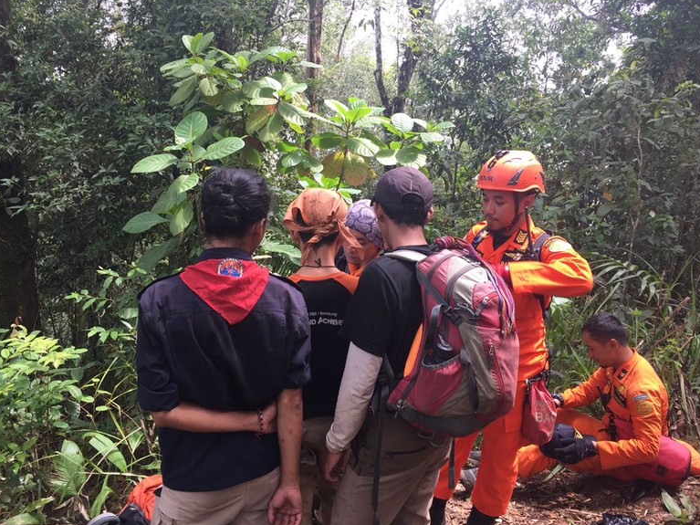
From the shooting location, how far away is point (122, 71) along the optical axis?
5.34m

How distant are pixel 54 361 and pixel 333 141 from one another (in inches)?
85.7

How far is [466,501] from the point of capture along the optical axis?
3.48 meters

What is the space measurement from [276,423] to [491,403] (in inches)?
28.6

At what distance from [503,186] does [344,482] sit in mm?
1690

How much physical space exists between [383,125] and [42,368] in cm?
262

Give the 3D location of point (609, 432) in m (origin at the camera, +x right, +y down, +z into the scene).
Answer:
(1.81, 1.19, 3.61)

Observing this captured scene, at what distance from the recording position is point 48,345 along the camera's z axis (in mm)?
2986

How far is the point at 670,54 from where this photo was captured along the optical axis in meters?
6.70

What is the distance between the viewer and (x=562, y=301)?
411 centimetres

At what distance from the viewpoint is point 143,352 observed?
1.57 m

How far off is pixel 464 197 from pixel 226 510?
21.5 feet

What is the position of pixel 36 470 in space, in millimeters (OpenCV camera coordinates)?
(-1830, 1213, 3011)

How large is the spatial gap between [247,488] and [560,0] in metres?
12.8

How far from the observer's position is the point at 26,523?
2749 millimetres

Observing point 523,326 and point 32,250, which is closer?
point 523,326

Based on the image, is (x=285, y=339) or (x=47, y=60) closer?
(x=285, y=339)

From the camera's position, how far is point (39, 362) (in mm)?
2941

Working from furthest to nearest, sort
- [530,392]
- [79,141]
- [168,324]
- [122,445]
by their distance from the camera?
[79,141] → [122,445] → [530,392] → [168,324]

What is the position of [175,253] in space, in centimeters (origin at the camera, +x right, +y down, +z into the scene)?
(-125, -7, 371)

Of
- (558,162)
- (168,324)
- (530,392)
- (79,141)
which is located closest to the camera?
(168,324)

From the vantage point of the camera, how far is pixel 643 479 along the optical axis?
3424 mm
